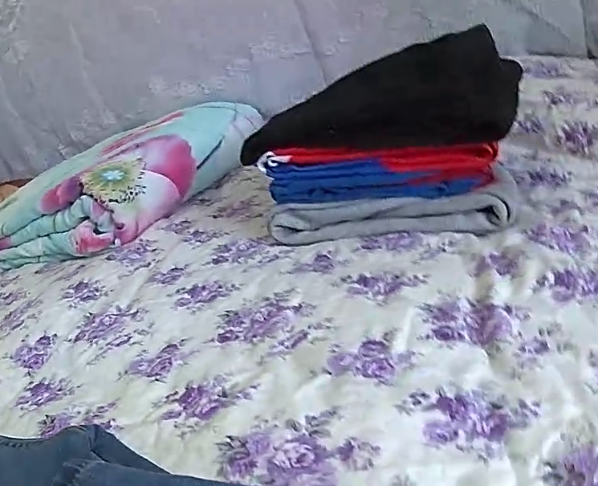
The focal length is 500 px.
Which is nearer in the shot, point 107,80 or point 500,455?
point 500,455

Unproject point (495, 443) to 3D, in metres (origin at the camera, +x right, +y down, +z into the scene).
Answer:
(0.090, 0.089, 0.200)

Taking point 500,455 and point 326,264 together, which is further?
point 326,264

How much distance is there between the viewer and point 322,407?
246 millimetres

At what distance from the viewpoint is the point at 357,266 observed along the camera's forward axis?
417mm

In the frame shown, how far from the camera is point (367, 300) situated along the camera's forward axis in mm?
350

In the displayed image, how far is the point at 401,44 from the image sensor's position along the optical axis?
771 mm

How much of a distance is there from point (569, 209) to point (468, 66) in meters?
0.18

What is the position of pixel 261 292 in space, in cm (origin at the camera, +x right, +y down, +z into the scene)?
(-3.1, 4.1, 40.7)

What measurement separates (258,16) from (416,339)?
0.75 meters

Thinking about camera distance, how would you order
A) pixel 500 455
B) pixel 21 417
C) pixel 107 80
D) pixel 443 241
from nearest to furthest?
pixel 500 455 → pixel 21 417 → pixel 443 241 → pixel 107 80

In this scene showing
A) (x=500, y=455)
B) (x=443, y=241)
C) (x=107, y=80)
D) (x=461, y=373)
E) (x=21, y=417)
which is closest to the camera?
(x=500, y=455)

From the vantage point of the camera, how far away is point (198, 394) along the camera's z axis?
0.956 ft

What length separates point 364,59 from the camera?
2.681 ft

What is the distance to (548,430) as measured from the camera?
199 millimetres

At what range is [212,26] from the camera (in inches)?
34.61

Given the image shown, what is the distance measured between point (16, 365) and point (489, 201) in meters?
0.46

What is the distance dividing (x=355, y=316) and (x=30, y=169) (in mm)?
1121

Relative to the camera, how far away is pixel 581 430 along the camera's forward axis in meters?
0.19

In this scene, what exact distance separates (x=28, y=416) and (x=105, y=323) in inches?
4.99

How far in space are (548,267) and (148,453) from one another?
308 millimetres

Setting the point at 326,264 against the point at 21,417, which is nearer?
the point at 21,417

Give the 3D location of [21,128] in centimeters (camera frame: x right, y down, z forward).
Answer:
(-69.0, -32.7, 108.5)
